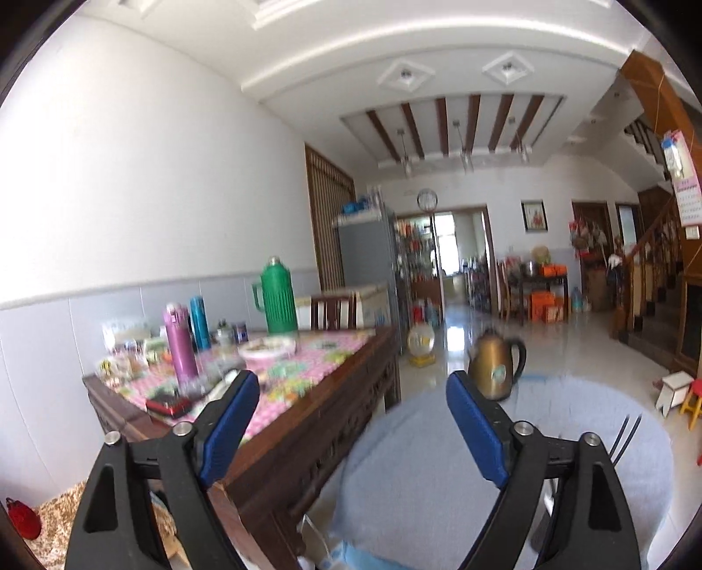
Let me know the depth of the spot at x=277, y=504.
~0.35 m.

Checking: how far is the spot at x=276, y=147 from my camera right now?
~2.14 m.

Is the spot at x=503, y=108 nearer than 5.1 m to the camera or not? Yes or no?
Yes.

